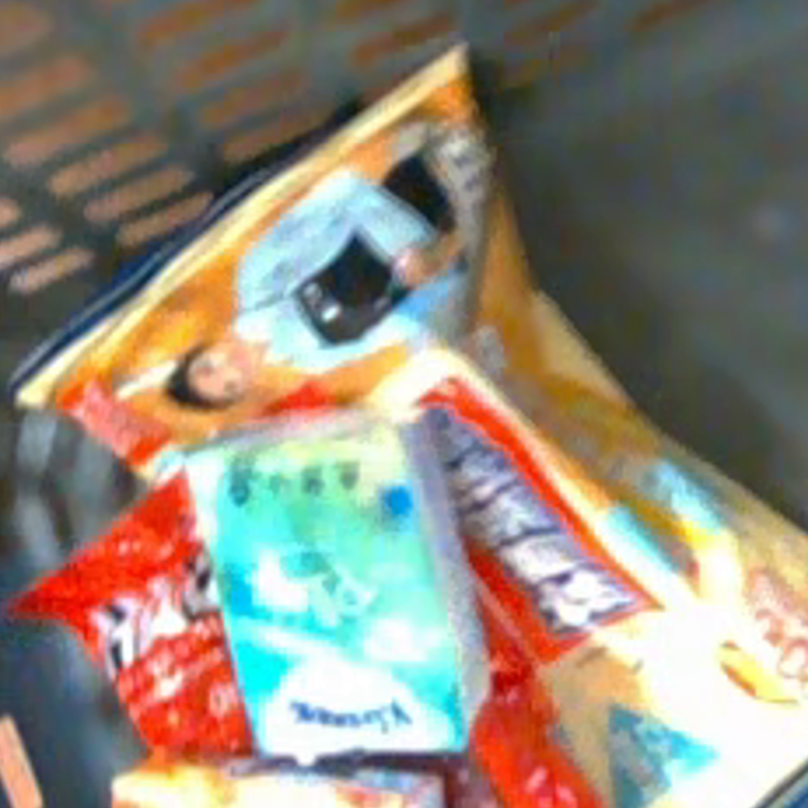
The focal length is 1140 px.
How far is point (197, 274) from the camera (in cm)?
26.6
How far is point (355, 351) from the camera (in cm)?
25.4
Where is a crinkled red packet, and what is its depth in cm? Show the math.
Location: (124, 592)
Endpoints: (96, 544), (251, 738)
Size in the image = √((251 - 96)² + (738 - 544)²) = 248 px
True size ≈ 6.3 cm
Distance from the camera = focal length × true size / size in the image = 1140 × 6.3 / 248 = 29.0 cm
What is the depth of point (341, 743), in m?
0.255
